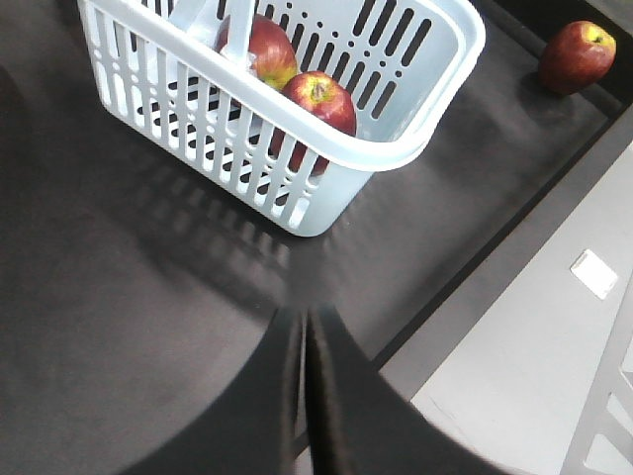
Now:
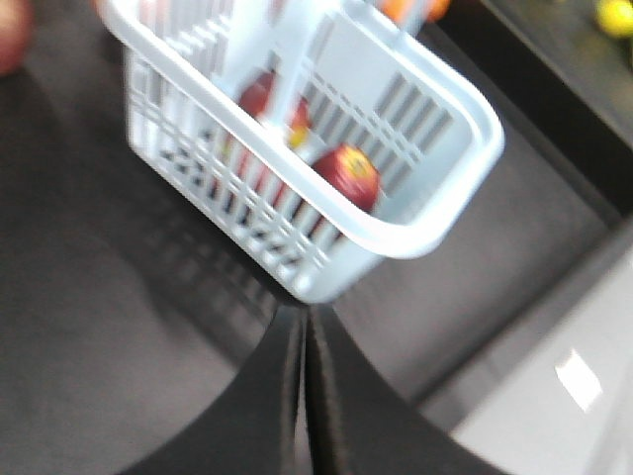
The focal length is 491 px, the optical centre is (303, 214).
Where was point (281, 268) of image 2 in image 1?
[271, 206]
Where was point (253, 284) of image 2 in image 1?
[247, 226]
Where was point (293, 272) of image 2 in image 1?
[284, 207]
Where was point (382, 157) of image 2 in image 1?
[364, 78]
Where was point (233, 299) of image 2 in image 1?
[230, 244]
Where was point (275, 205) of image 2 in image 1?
[256, 143]
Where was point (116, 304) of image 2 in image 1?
[111, 267]
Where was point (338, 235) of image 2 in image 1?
[324, 162]
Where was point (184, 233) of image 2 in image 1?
[170, 187]
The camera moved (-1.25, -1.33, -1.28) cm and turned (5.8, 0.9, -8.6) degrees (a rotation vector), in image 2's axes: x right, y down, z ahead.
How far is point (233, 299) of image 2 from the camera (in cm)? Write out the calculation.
In image 1: (230, 244)
Lens distortion: small
With the camera's turn undone = (230, 244) rotated by (-5.8, -0.9, 8.6) degrees = (214, 282)
Shift in x = 214 - 233 = -19 px
Pixels from centre = 214 - 303 = -89 px
Depth = (focal length · move right - pixels from centre · move ahead) / shift = (491 · (-1.25) - (-89) · (-1.28)) / (-19) = (-613.75 - 113.92) / (-19) = -727.67 / (-19) = 38.3 cm
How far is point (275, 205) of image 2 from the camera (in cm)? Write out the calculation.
In image 1: (256, 143)
Lens distortion: small
With the camera's turn undone = (256, 143) rotated by (-5.8, -0.9, 8.6) degrees = (256, 186)
Shift in x = 256 - 275 = -19 px
Pixels from centre = 256 - 303 = -47 px
Depth = (focal length · move right - pixels from centre · move ahead) / shift = (491 · (-1.25) - (-47) · (-1.28)) / (-19) = (-613.75 - 60.16) / (-19) = -673.91 / (-19) = 35.5 cm
